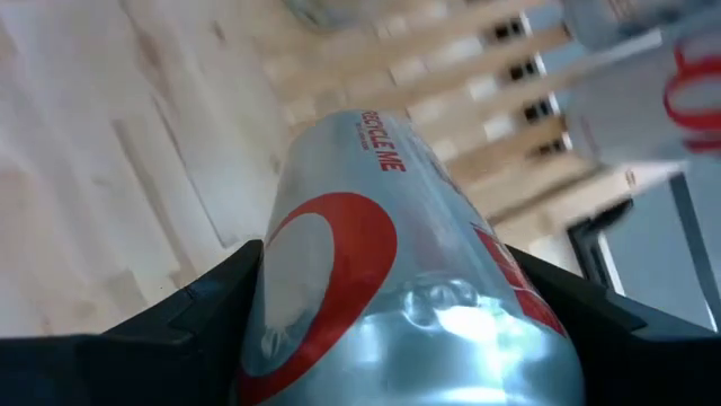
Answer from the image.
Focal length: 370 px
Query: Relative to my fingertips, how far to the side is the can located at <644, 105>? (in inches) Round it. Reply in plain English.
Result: Taken left-right from the claw, the can located at <644, 105> is located 5 inches to the right.
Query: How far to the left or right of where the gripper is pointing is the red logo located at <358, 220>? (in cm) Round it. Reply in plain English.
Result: The side offset from the fingertips to the red logo located at <358, 220> works out to 1 centimetre to the left.
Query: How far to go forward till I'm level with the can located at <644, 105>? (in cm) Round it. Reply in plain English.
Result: Along where the gripper points, the separation between its tips and the can located at <644, 105> is 9 centimetres.
